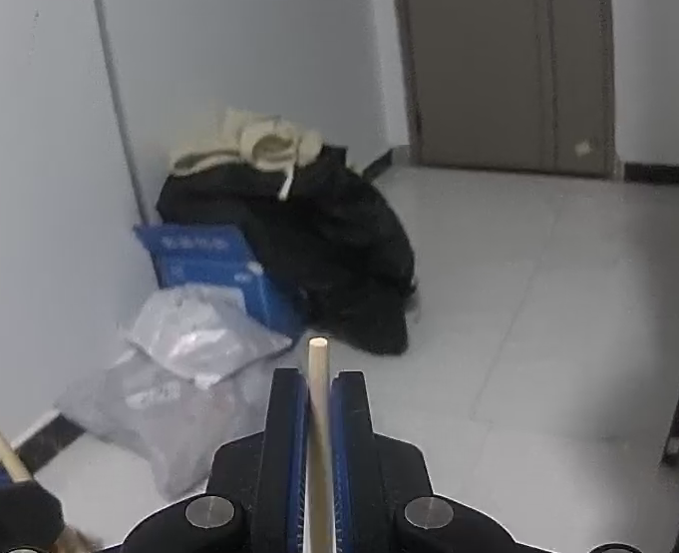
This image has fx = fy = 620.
Question: Which lies at the greater depth: pixel (622,265) or pixel (248,246)?
Answer: pixel (622,265)

Question: What's the range from the camera to pixel (336,192)?
Answer: Somewhere near 1.27 m.

Question: How far into the scene is pixel (201,552), counting from the camera?
Answer: Depth: 0.07 m.

Question: Which of pixel (493,119) and pixel (423,325) is at the front, depth-wise?
Answer: Pixel (423,325) is closest.

Question: How long would a straight line from pixel (493,119) to pixel (248,246) be?
Answer: About 1.47 m apart.

Question: please estimate depth for pixel (509,69)
Answer: Roughly 2.20 m.

